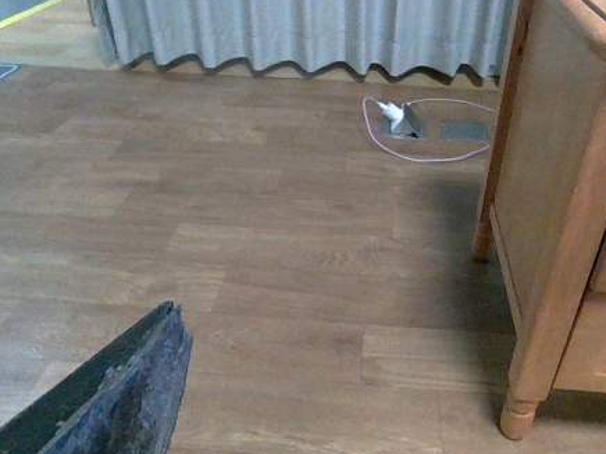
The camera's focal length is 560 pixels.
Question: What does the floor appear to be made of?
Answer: The floor appears to be made of wood or wood-effect planks.

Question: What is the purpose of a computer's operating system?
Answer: An operating system manages a computer's hardware and allows other programs to run.

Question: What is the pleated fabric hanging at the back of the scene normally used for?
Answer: It is normally used to cover or screen off a window or an area.

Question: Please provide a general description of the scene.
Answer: The photo shows an indoor area with a brown plank floor, and a wooden piece of furniture with legs stands on the right. A pale, pleated curtain hangs along the back, and a white plug with a thin cord sits at a floor outlet. A dark, rough-textured object extends into view at the lower left.

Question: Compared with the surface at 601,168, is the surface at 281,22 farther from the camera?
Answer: Yes.

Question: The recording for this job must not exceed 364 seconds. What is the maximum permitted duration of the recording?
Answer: 364 seconds.

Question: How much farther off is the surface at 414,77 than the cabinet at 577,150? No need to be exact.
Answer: Roughly 134 cm.

